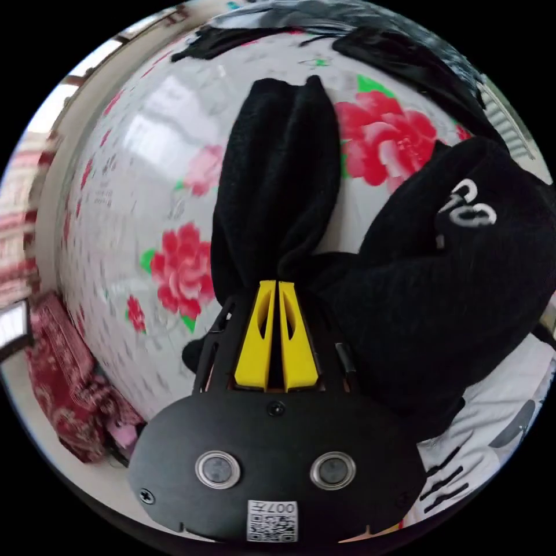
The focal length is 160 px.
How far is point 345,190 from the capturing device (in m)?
0.142

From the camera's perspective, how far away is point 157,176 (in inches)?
7.57

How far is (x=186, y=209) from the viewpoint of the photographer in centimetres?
19.0

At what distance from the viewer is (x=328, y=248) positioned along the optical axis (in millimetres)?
155

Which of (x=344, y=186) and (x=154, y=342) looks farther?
(x=154, y=342)

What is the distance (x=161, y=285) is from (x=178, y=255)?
62mm

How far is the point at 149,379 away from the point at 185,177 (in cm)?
42.1

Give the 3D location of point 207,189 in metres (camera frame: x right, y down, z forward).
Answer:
(-0.096, -0.123, 0.182)

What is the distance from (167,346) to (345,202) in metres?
0.336

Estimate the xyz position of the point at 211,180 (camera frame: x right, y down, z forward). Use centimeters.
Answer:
(-8.9, -13.4, 17.9)

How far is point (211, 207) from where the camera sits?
0.603 feet

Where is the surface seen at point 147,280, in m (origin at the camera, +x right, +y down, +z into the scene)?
(-0.222, -0.003, 0.219)

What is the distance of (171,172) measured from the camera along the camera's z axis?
18.7cm

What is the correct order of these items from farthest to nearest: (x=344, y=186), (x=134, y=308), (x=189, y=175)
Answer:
(x=134, y=308)
(x=189, y=175)
(x=344, y=186)

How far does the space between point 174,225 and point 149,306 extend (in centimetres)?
14.7

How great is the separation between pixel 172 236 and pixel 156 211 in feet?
0.199

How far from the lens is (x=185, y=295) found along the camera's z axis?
0.680 feet

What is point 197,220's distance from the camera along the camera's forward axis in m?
0.190

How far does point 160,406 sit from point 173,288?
13.96 inches

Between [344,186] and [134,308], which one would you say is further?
[134,308]

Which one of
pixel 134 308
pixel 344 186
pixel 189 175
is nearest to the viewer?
pixel 344 186

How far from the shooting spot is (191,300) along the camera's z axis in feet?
0.677
